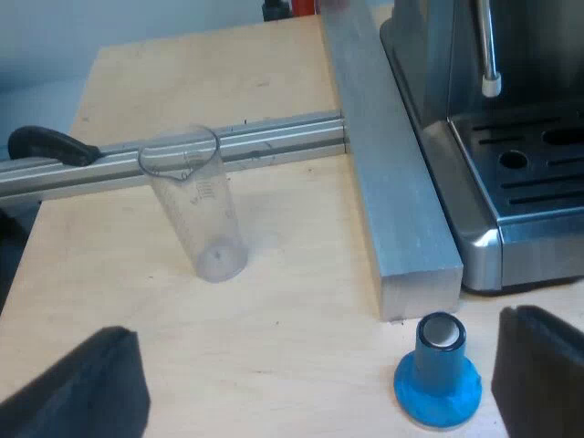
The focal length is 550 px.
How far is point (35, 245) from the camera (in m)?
0.481
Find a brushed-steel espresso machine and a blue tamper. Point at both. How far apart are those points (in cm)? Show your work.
Brushed-steel espresso machine: pixel (489, 72), depth ≈ 40.1 cm
Blue tamper: pixel (436, 382), depth ≈ 30.4 cm
Difference in the image plane ≈ 20.7 cm
Depth difference = 40.1 − 30.4 = 9.7 cm
Distance = √(difference in the image plane² + depth difference²) = √(20.7² + 9.7²) = 22.9 cm
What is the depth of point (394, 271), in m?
0.342
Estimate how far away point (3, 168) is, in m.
0.517
